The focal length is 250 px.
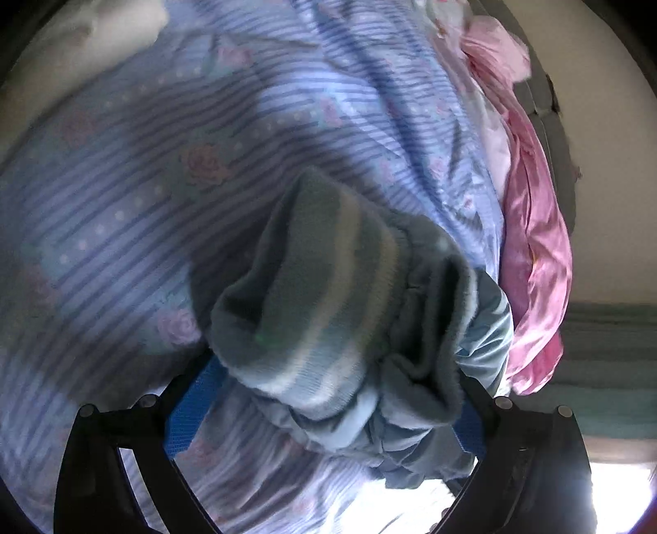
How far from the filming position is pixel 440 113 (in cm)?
17.9

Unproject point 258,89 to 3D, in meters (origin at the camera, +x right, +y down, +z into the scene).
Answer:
(-0.032, -0.090, 0.091)

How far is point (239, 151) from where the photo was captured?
0.094m

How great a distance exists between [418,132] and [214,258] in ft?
0.588

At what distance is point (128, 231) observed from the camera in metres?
0.070

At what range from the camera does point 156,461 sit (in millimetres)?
42

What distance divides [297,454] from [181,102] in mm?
194

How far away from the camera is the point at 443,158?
18.9 cm

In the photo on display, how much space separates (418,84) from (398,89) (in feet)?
0.110

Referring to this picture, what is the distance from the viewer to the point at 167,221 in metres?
0.080

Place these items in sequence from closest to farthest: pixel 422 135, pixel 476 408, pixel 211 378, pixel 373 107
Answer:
pixel 476 408 → pixel 211 378 → pixel 373 107 → pixel 422 135

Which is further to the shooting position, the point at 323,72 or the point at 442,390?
the point at 323,72

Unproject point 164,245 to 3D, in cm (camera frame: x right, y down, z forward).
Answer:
(-6.0, -1.2, 7.9)

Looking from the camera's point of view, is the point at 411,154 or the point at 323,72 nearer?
the point at 323,72

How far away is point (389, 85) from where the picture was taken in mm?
147

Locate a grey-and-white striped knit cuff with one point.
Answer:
[328,296]

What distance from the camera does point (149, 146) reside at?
0.071 metres

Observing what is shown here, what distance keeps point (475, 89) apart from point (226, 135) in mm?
374
